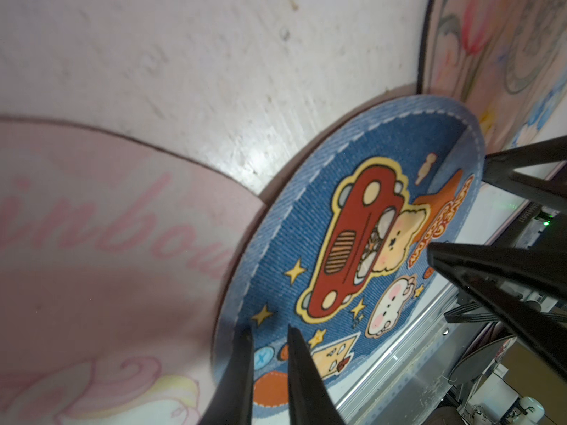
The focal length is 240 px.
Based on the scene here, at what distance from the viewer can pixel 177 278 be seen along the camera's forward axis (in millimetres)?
70

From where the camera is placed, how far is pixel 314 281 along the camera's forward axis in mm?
106

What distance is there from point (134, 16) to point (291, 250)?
0.073 m

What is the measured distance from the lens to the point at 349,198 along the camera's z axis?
3.77 inches

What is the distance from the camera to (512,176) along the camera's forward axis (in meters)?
0.151

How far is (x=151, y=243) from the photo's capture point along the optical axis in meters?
0.061

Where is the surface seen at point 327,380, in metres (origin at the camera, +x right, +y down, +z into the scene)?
(0.029, 0.106, 0.164)

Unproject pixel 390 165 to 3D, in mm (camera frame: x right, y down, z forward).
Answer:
(44, -18, 101)

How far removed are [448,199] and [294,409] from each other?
5.16 inches

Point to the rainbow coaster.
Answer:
(56, 258)

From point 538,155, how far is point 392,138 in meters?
0.103

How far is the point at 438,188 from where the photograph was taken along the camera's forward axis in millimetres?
133

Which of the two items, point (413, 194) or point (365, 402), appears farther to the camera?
point (365, 402)

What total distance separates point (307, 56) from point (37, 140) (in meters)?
0.063

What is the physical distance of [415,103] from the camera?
0.092 metres

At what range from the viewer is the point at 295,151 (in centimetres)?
7.5

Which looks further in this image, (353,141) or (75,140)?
(353,141)
